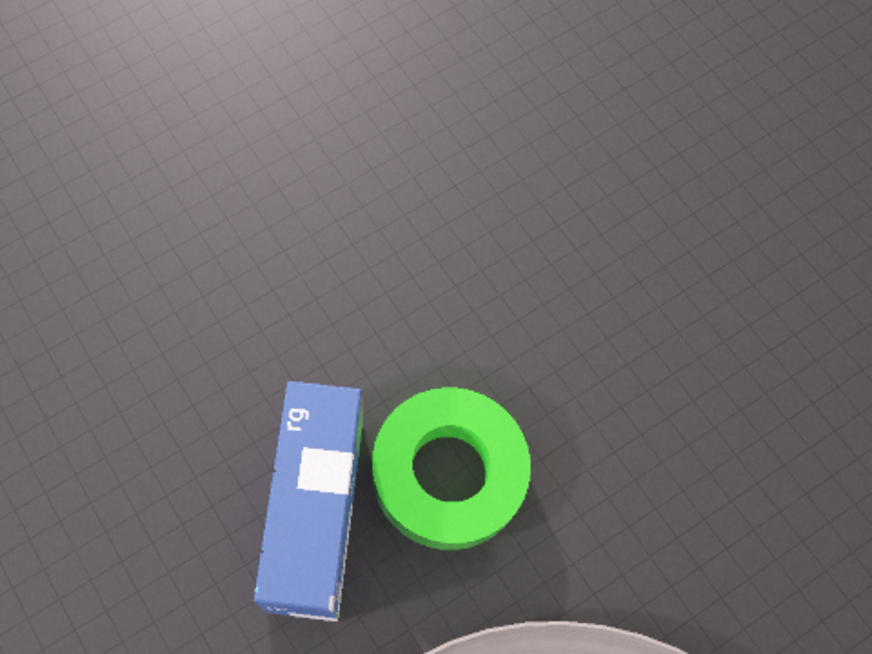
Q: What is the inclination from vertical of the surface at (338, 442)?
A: 90°
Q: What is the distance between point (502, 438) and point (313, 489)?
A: 0.086 m
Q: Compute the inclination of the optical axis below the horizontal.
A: 69°
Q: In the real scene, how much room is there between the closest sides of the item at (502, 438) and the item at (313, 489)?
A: 0.006 m
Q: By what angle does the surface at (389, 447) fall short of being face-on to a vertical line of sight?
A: 0°
